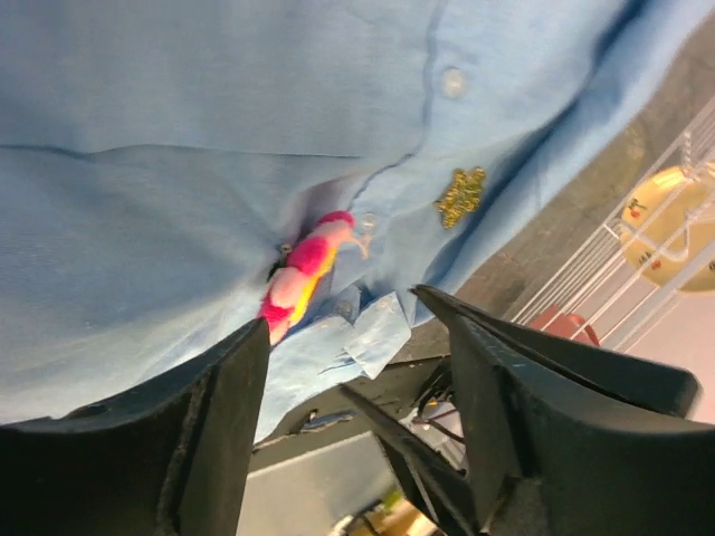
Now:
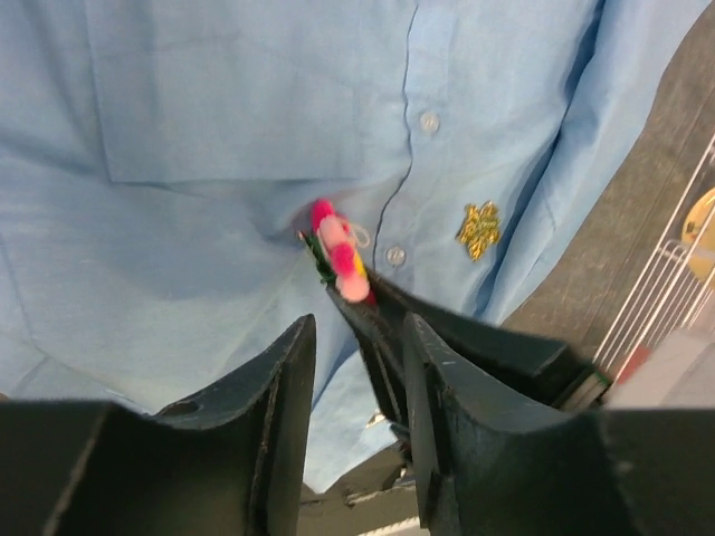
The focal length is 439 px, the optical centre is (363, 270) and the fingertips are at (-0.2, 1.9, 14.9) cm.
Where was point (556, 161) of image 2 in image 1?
[561, 134]
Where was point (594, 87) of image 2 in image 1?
[628, 61]
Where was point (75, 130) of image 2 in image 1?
out of view
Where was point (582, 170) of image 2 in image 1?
[586, 149]
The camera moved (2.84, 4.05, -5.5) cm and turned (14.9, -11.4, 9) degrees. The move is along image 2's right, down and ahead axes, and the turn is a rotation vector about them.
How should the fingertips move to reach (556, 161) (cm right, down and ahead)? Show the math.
Same point in image 1: (561, 134)
Lens distortion: small
Without the rotation = (561, 134) rotated by (-14.9, 11.4, -9) degrees = (645, 207)
Disparity in x = 645 − 556 = 89 px
Pixels from centre = 645 − 363 = 282 px
Depth = (focal length × move right − pixels from centre × move ahead) / disparity = (439 × 2.84 − 282 × (-5.5)) / 89 = (1246.76 − (-1551)) / 89 = 2797.76 / 89 = 31.4 cm
Right of the camera ≈ 14.0 cm
Down from the camera ≈ -7.9 cm
From the fingertips = (right, down, depth) − fingertips = (14.0, -7.9, 31.4) − (-0.2, 1.9, 14.9) = (14.2, -9.8, 16.5) cm
Would the fingertips close on that exact spot? no
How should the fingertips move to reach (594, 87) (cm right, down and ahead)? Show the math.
Same point in image 1: (628, 61)
Lens distortion: small
Without the rotation = (628, 61) rotated by (-14.9, 11.4, -9) degrees = (697, 124)
Disparity in x = 697 − 594 = 103 px
Pixels from centre = 697 − 363 = 334 px
Depth = (focal length × move right − pixels from centre × move ahead) / disparity = (439 × 2.84 − 334 × (-5.5)) / 103 = (1246.76 − (-1837)) / 103 = 3083.76 / 103 = 29.9 cm
Right of the camera ≈ 15.9 cm
Down from the camera ≈ -12.7 cm
From the fingertips = (right, down, depth) − fingertips = (15.9, -12.7, 29.9) − (-0.2, 1.9, 14.9) = (16.1, -14.6, 15.0) cm
Would the fingertips close on that exact spot? no
